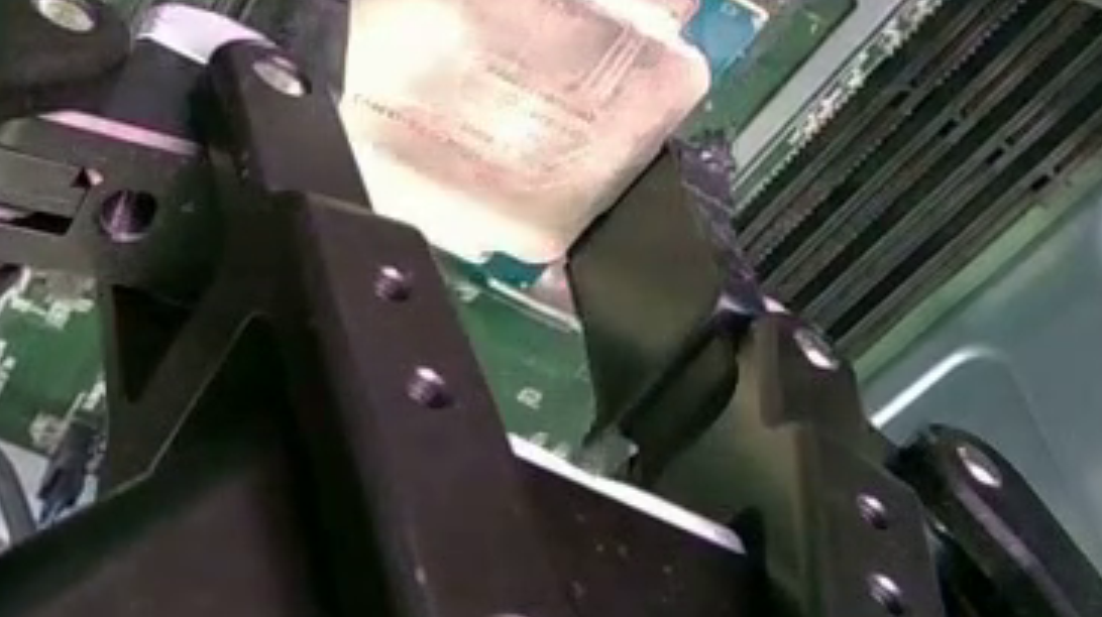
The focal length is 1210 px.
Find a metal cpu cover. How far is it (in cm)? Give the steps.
Location: (522, 71)
Opposite edges: (352, 3), (650, 159)
Size in pixels = sqrt((650 - 352)**2 + (159 - 3)**2) = 336 px
Actual size ~ 4.2 cm
Distance = focal length * actual size / size in pixels = 1210 * 4.2 / 336 = 15.1 cm
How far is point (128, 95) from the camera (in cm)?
10.7
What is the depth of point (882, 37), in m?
0.18
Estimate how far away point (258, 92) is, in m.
0.11
